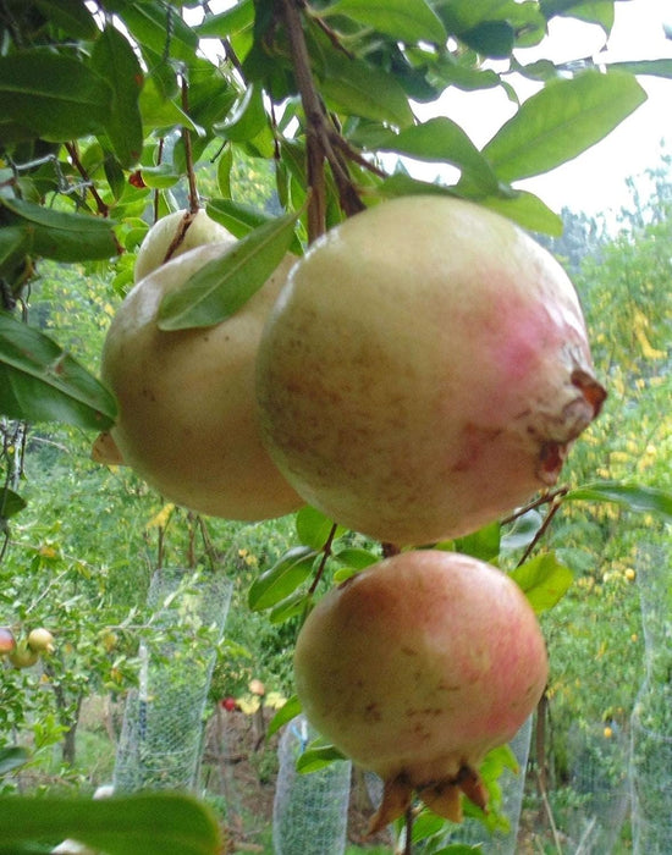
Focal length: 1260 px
Q1. Depth estimate for the large pomegranate located at (x=424, y=370), please. Use a full sentence.
A1. From the viewpoint of this photo, the large pomegranate located at (x=424, y=370) is 32.2 centimeters away.

Q2. Which of these two is further from the camera: the fruit stem located at (x=188, y=150), the green leaf located at (x=562, y=122)? Use a full sentence.
A2. From the camera's viewpoint, the farther of the fruit stem located at (x=188, y=150) and the green leaf located at (x=562, y=122) is the fruit stem.

Q3. Of the spot at (x=457, y=676) and the spot at (x=353, y=414), which one is farther from the camera? Use a full sentence.
A3. Between the spot at (x=457, y=676) and the spot at (x=353, y=414), the one that lies farther from the camera is the spot at (x=457, y=676).

Q4. The green leaf located at (x=562, y=122) is how far from the spot at (x=457, y=676)? Use a full sentence.
A4. The spot at (x=457, y=676) and the green leaf located at (x=562, y=122) sit about 18.1 centimeters from each other.

Q5. What is the depth value of the spot at (x=136, y=428)? Use a full sentence.
A5. The spot at (x=136, y=428) lies at roughly 38.6 centimeters from the camera.

Q6. Depth of the spot at (x=264, y=484) from the viewer? Tell me briefly.
A6. The camera depth at the spot at (x=264, y=484) is 38.2 centimeters.

